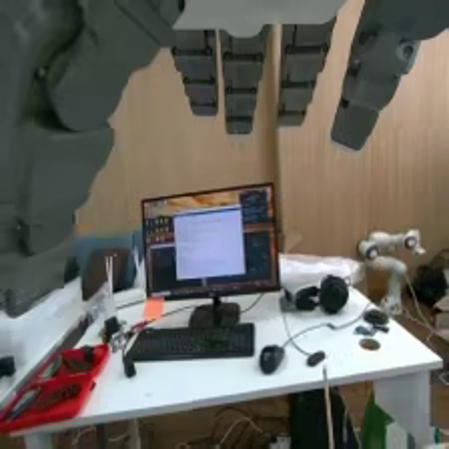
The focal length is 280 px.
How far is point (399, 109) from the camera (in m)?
2.54
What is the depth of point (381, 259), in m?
2.44
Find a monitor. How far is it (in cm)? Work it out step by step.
Pixel: (215, 245)
Edges: (145, 260), (277, 250)
Span in pixels = √((277 − 145)² + (260 − 250)²) = 132 px
Real span ≈ 51.6 cm
Distance = focal length × real span / span in pixels = 280 × 51.6 / 132 = 109.5 cm
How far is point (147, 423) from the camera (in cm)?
172.3
